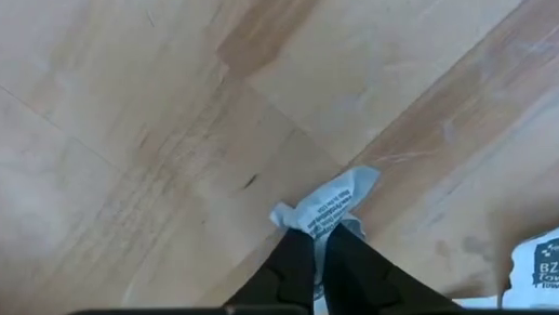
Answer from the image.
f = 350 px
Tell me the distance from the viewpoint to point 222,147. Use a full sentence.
Seen from the camera, point 222,147 lies at a depth of 8.9 cm.
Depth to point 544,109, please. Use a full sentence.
Along the camera's viewing axis, point 544,109 is 8.7 cm out.
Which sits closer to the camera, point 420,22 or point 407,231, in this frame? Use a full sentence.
Looking at point 420,22 and point 407,231, the camera sits closer to point 420,22.
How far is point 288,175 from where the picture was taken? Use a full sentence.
The estimated depth of point 288,175 from the camera is 9.3 cm.
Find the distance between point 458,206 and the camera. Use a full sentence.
The depth of point 458,206 is 9.7 cm.
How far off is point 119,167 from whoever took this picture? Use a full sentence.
The z-distance from the camera to point 119,167 is 9.0 cm.
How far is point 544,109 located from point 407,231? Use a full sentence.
Between point 544,109 and point 407,231, the distance is 4.6 cm.
